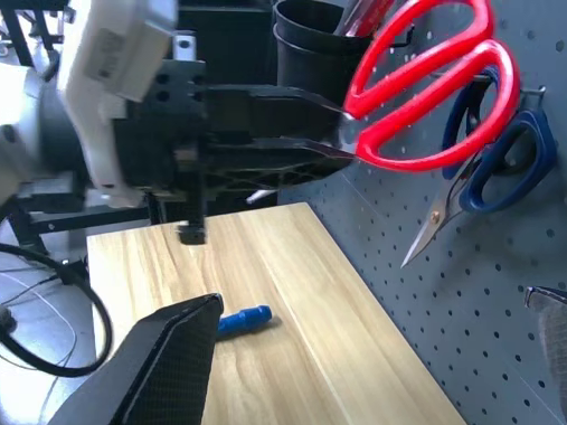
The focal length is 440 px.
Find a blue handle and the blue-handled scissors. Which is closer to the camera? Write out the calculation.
Blue handle: pixel (528, 120), depth ≈ 25.5 cm
Blue-handled scissors: pixel (464, 181), depth ≈ 30.8 cm
Compare the depths: 25.5 < 30.8
Closer: blue handle
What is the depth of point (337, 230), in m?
0.585
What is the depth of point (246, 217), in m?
0.628
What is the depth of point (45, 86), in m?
0.201
